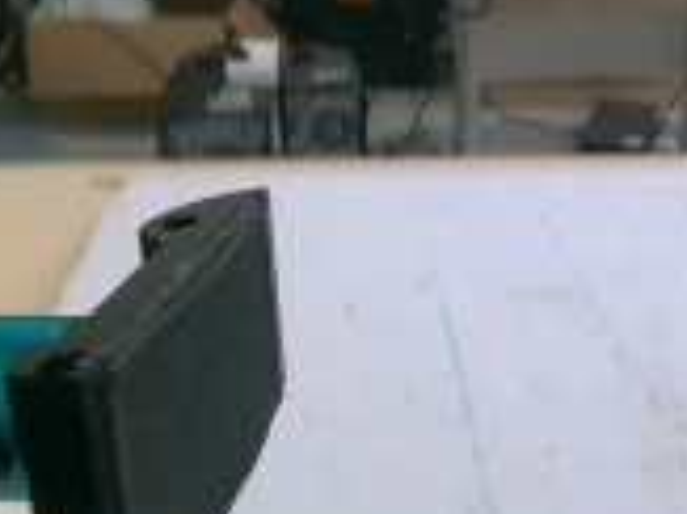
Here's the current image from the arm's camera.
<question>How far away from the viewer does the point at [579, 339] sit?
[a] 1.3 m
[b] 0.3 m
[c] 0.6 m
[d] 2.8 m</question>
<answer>b</answer>
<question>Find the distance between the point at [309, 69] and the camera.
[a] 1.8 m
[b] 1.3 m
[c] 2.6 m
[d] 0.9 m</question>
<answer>a</answer>
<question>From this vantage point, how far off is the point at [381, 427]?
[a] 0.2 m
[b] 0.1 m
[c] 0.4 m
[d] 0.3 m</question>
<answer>d</answer>
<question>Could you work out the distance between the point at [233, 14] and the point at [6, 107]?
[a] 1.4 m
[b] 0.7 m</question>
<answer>b</answer>
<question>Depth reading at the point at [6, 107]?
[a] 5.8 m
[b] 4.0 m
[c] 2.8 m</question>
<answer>c</answer>
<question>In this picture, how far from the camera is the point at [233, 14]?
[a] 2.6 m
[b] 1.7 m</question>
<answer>a</answer>
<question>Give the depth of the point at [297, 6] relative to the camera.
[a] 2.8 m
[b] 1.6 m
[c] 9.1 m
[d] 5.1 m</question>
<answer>a</answer>
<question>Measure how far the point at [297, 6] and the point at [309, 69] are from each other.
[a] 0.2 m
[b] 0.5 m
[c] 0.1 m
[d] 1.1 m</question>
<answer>d</answer>
